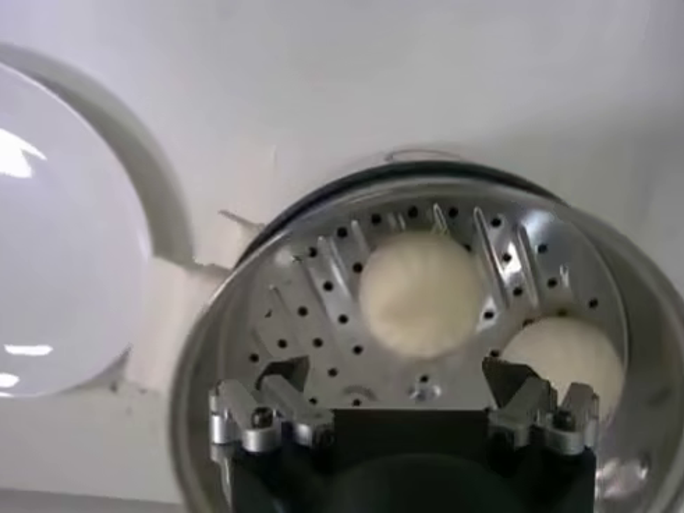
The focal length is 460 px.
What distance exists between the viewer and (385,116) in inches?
15.74

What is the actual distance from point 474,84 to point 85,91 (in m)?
0.332

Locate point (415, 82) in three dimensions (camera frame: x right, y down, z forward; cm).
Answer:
(6.4, -14.9, 39.0)

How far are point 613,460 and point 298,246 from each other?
0.844ft

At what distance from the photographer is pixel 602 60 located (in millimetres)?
377

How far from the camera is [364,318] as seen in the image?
0.983ft

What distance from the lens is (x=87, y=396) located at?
1.658ft

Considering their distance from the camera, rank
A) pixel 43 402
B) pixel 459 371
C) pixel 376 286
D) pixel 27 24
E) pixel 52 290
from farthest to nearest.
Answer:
1. pixel 43 402
2. pixel 52 290
3. pixel 27 24
4. pixel 459 371
5. pixel 376 286

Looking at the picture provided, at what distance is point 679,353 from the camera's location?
228mm

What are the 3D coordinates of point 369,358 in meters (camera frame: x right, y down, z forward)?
(0.019, 0.070, 0.311)

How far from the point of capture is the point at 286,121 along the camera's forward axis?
15.91 inches

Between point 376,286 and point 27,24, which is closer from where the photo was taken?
point 376,286

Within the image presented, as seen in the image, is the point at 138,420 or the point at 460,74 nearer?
the point at 460,74

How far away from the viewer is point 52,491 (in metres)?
0.550

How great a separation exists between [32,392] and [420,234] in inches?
17.43

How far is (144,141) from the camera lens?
41.4 centimetres

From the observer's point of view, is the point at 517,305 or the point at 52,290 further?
the point at 52,290

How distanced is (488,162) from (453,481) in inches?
13.25

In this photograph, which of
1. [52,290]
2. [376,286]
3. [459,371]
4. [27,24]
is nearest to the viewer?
[376,286]

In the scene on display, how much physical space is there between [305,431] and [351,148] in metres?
0.303

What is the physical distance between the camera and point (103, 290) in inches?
17.87

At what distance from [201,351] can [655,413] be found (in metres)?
0.273

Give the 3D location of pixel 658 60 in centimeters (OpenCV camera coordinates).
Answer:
(27.5, -17.1, 37.5)
